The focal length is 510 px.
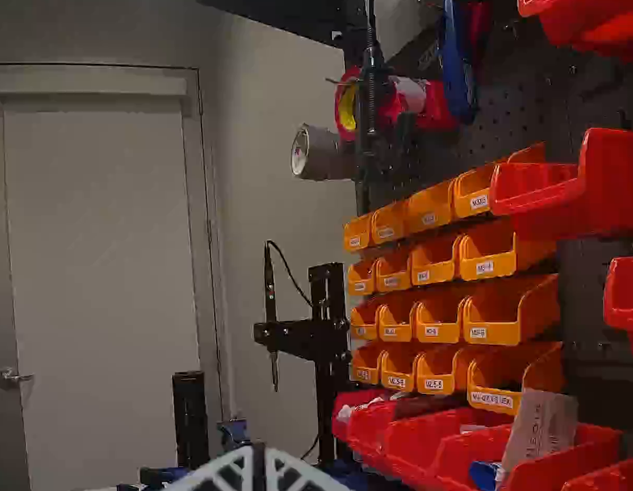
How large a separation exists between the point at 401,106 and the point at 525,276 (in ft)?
0.90

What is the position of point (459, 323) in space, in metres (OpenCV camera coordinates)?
(0.180, 0.093, 0.640)

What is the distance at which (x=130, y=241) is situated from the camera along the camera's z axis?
7.770 feet

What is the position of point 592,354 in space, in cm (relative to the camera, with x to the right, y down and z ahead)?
(30.4, 11.3, 54.9)

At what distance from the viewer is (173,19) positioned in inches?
101.90

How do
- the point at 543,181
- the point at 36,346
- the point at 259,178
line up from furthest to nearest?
the point at 36,346 → the point at 259,178 → the point at 543,181

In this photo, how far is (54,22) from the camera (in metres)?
2.34

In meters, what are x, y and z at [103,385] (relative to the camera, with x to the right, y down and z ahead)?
(-0.979, 0.632, 2.207)

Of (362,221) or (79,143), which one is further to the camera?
(79,143)

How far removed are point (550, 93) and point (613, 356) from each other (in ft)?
1.00

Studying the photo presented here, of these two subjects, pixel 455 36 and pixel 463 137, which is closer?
pixel 455 36

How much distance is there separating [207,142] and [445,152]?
1.95 m

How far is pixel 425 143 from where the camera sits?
84.0 centimetres

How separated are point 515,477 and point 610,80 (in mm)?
406

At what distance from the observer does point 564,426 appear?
0.51 meters

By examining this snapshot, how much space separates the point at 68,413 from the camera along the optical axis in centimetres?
212.4

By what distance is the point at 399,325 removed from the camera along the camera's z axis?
2.493 feet

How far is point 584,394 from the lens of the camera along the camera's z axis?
559mm

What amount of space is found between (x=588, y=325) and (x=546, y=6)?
32.9 centimetres

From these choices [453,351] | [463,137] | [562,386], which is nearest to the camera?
[562,386]

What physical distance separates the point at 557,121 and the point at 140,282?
2098mm

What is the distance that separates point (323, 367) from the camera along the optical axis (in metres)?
0.87

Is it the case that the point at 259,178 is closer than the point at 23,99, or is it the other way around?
the point at 259,178
